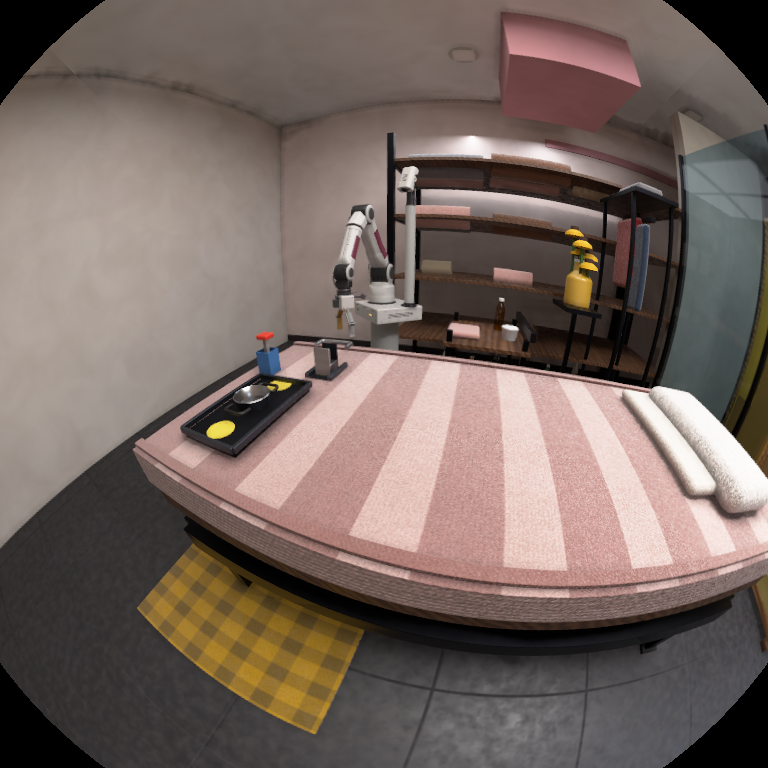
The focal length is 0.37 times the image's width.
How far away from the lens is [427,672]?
2.036 feet

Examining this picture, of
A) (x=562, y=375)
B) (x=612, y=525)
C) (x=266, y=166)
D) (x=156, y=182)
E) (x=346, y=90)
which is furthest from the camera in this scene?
(x=266, y=166)

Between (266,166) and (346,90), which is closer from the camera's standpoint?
(346,90)

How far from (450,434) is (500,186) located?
7.372 ft

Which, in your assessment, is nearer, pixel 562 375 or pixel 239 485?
pixel 239 485

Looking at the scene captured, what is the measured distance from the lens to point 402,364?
1.08m

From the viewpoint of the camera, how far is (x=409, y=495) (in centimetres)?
50.5

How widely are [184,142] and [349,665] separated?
146.80 inches

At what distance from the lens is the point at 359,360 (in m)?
1.11

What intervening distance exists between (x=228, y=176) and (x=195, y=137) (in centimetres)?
62.6

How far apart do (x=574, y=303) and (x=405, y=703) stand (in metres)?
2.11

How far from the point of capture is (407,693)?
0.55m

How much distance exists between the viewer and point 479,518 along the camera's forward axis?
0.45m

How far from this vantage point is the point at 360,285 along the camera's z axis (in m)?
3.26

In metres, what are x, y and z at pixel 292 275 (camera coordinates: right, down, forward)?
(-1.209, -1.434, 3.467)

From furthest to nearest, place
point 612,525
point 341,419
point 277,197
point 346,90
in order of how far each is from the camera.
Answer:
point 277,197, point 346,90, point 341,419, point 612,525

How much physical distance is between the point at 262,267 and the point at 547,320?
3.38 metres

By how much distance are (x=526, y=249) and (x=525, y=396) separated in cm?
243.7

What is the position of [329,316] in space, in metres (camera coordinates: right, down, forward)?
(-0.700, -0.867, 3.562)

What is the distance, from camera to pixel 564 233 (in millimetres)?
1518

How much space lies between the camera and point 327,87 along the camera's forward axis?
173.6 cm

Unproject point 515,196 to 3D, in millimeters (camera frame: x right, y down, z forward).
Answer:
(1360, -1939, 2299)

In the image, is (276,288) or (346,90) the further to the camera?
(276,288)
